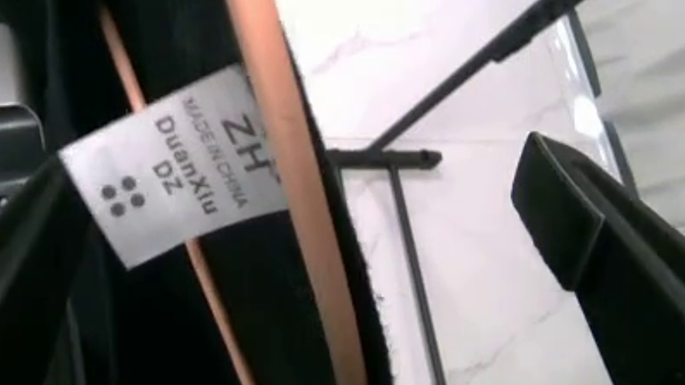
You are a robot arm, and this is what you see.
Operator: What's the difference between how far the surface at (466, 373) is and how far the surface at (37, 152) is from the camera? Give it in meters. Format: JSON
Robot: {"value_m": 1.00}
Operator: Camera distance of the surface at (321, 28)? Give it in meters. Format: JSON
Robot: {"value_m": 1.40}
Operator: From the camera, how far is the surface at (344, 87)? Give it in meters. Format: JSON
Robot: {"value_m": 1.37}
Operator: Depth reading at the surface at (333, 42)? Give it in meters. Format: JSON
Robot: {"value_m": 1.40}
